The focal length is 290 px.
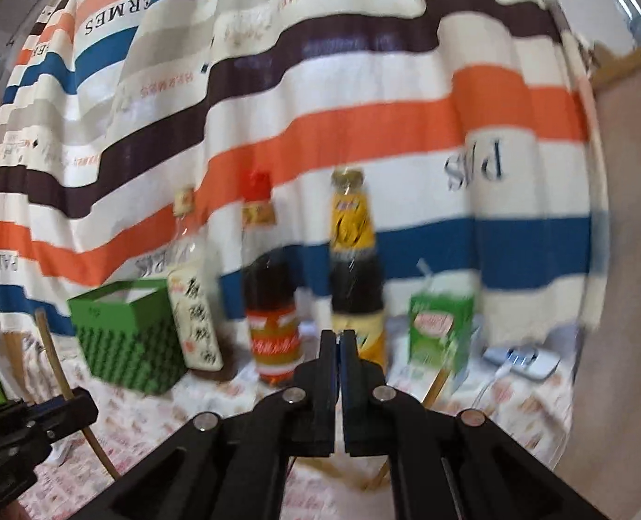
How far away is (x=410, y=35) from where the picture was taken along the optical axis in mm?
254

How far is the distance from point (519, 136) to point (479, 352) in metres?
0.271

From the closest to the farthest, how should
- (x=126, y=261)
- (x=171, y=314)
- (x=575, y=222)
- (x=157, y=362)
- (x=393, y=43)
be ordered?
(x=575, y=222)
(x=393, y=43)
(x=157, y=362)
(x=171, y=314)
(x=126, y=261)

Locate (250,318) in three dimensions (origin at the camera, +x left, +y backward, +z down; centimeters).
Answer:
(8.1, -31.7, 6.7)

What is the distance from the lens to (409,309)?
304 millimetres

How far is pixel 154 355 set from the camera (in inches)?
12.01

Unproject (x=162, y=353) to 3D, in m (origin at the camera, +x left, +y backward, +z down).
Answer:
(0.209, -0.321, 0.121)

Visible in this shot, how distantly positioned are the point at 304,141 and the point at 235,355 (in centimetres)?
29.0

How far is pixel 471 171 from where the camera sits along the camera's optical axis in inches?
8.98

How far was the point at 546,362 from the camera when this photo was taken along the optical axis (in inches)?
9.75

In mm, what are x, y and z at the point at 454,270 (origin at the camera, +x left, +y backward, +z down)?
(-155, -306, 12)

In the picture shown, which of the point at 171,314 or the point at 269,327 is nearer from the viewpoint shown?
the point at 269,327

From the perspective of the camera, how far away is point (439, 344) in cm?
27.7

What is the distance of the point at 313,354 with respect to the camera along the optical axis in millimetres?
393

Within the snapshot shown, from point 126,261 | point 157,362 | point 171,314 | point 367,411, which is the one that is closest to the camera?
point 367,411

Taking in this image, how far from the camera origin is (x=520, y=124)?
0.589ft

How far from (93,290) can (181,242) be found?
23.2cm

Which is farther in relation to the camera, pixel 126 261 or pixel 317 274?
pixel 126 261

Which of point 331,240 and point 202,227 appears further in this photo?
point 202,227

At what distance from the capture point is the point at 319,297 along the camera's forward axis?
330 millimetres

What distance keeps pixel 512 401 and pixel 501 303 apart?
0.472 ft

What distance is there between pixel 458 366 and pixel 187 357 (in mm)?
339

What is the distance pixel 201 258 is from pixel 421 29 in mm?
390
